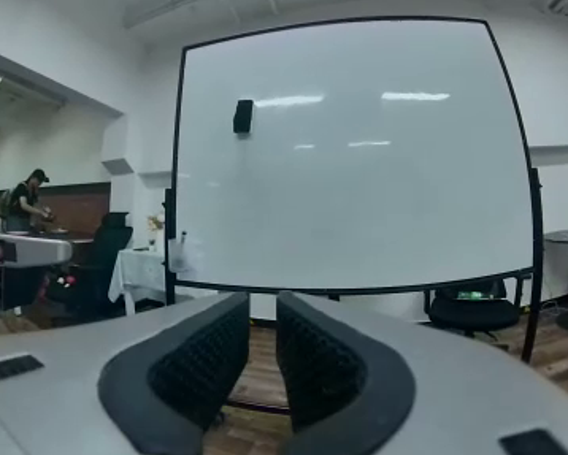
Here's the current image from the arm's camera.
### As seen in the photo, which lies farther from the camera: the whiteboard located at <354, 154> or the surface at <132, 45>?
The surface at <132, 45>

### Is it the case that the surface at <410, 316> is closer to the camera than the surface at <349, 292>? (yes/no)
No

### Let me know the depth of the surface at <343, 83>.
About 0.67 meters

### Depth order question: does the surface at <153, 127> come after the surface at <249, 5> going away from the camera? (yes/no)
Yes

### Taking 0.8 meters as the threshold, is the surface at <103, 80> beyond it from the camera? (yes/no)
Yes

